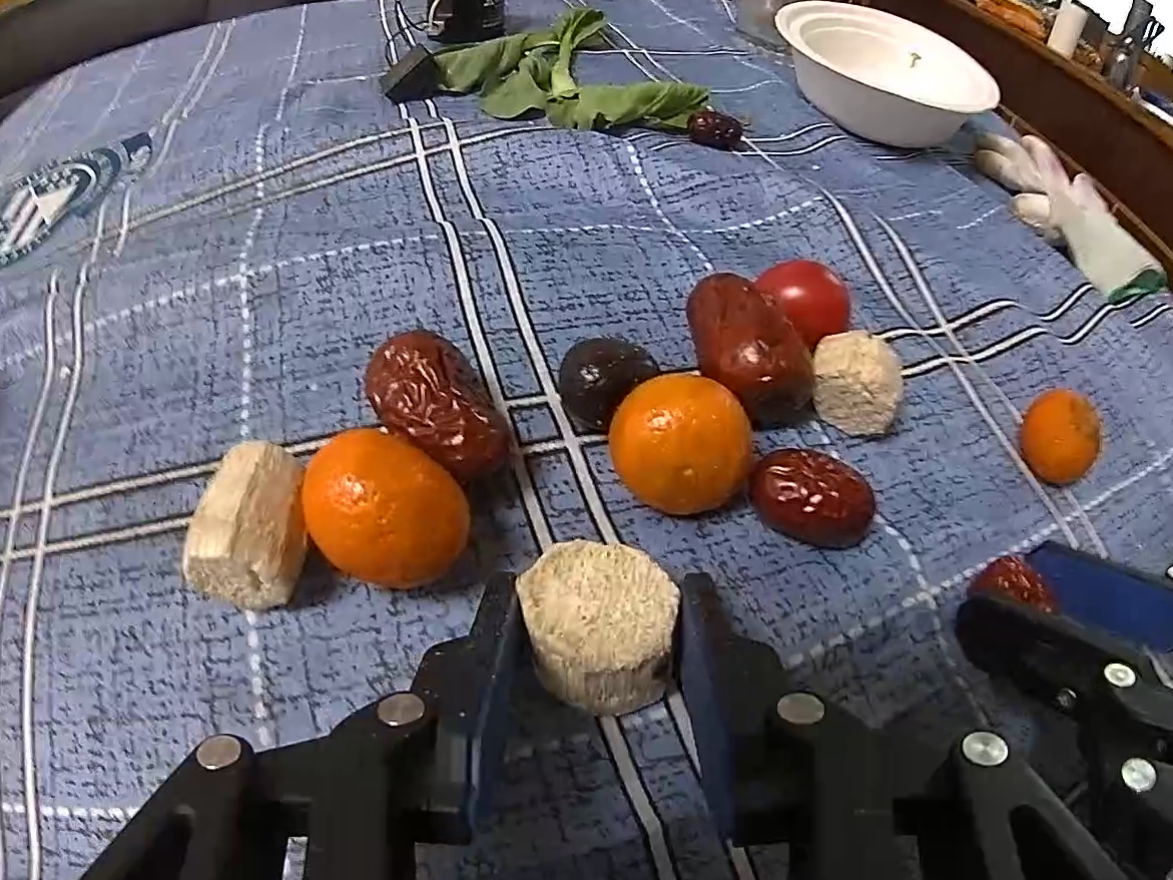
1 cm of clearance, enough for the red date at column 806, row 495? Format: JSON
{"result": false}
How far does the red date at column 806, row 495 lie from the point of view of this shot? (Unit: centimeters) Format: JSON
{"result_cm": 13.5}
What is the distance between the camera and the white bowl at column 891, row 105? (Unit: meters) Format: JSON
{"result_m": 0.277}
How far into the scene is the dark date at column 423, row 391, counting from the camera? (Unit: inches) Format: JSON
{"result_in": 5.3}
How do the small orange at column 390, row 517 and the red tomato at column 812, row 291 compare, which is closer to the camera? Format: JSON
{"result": "small orange"}
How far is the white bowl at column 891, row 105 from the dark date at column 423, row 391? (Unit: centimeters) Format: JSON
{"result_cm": 29.7}
